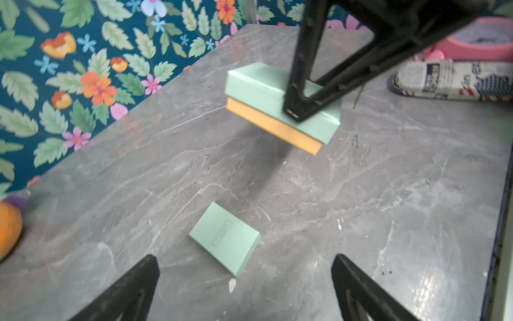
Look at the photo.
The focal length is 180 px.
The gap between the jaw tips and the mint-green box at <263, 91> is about 9.9 cm.
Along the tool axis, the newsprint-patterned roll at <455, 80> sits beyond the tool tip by 23.4 cm.
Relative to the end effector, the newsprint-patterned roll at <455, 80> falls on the right.
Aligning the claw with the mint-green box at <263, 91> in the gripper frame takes 1.0 cm to the right and 7.2 cm up.
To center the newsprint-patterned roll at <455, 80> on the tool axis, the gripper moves 31.4 cm to the right and 6.6 cm up.
